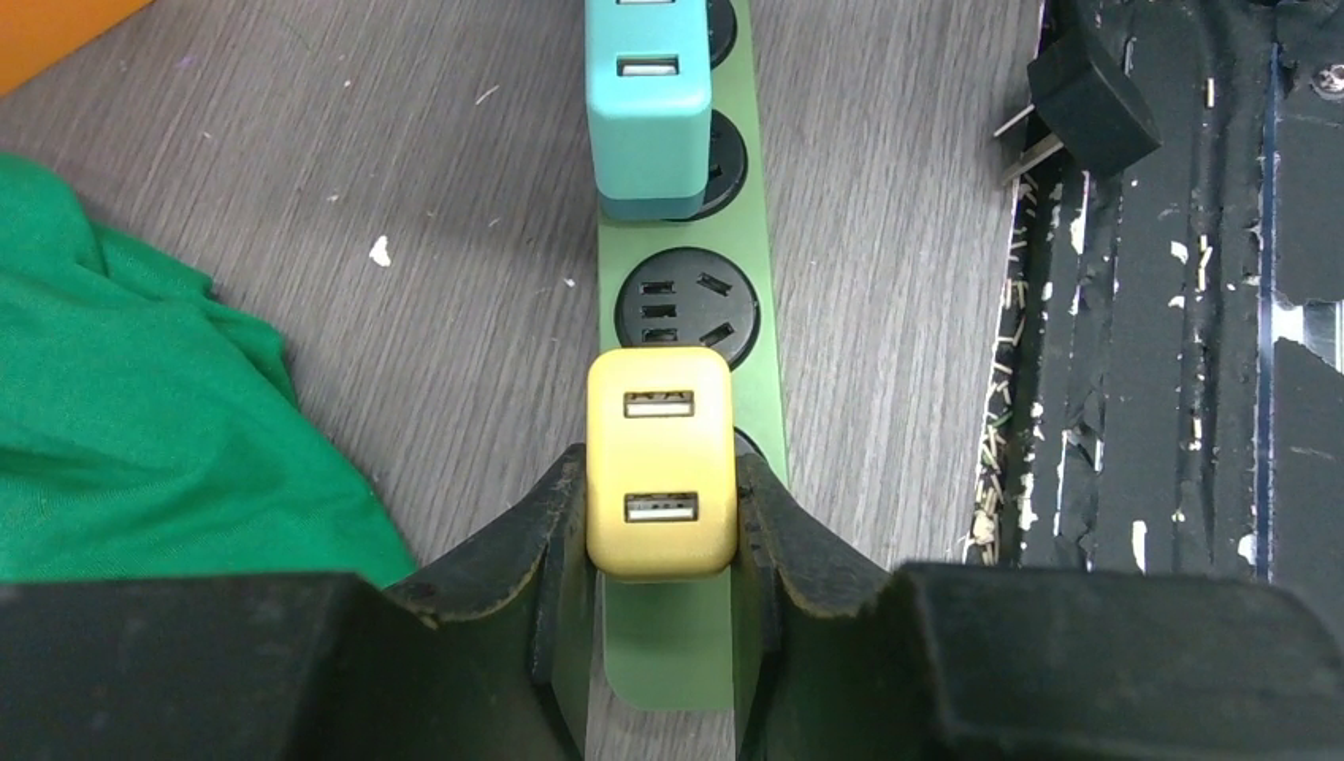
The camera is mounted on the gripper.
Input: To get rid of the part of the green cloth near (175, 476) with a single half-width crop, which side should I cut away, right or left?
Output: Left
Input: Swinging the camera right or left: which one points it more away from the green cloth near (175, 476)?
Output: Right
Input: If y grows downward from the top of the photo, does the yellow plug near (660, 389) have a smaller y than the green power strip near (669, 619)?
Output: Yes
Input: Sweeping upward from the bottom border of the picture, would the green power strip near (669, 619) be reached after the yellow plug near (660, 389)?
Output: No
